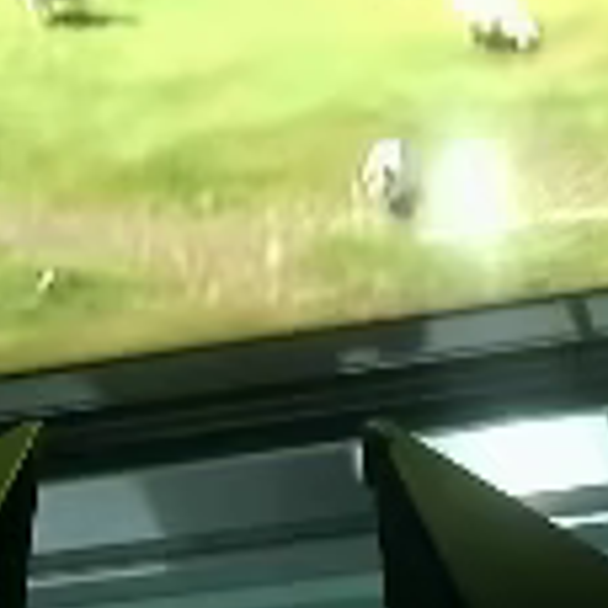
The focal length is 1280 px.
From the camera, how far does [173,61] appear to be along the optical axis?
27.6cm

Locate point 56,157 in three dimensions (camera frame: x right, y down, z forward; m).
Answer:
(-0.057, -0.034, 0.290)

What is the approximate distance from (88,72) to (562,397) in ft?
0.46

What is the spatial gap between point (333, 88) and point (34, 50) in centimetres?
6.6

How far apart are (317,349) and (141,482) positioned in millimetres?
65

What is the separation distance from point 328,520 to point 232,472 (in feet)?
0.10

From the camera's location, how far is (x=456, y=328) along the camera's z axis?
31.2 centimetres

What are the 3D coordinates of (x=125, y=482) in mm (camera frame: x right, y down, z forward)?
(-48, 48, 345)

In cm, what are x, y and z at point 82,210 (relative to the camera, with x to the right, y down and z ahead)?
(-5.2, -2.2, 29.8)

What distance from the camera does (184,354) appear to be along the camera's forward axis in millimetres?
321

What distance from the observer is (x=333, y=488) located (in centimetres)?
34.2

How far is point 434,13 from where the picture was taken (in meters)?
0.27

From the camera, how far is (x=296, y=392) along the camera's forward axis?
0.33 m

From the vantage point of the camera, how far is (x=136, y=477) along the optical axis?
0.34m

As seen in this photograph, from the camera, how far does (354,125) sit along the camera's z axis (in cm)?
28.3

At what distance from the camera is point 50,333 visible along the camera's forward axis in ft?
1.04

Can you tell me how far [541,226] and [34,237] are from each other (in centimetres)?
11.8

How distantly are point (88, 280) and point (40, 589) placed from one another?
10.9 cm
